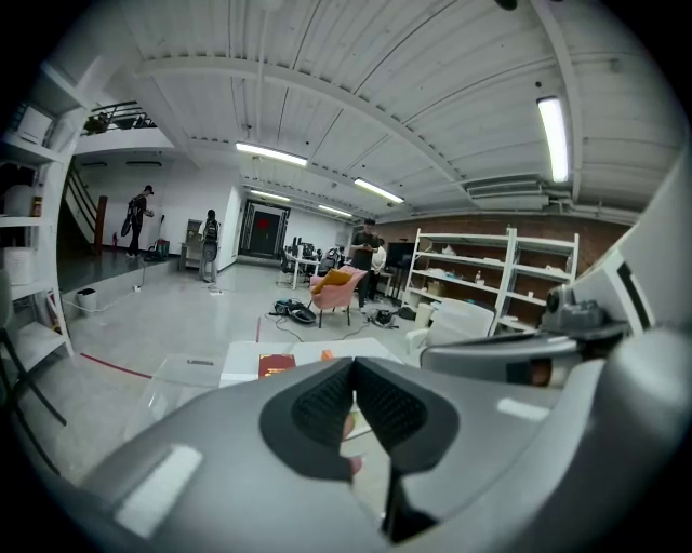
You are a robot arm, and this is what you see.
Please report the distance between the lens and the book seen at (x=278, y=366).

approx. 0.65 meters

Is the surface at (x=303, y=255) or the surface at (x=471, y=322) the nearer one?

the surface at (x=471, y=322)

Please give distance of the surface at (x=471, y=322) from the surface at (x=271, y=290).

approx. 3.52 meters

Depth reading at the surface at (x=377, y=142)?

approx. 2.11 meters

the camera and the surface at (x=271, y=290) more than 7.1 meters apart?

no

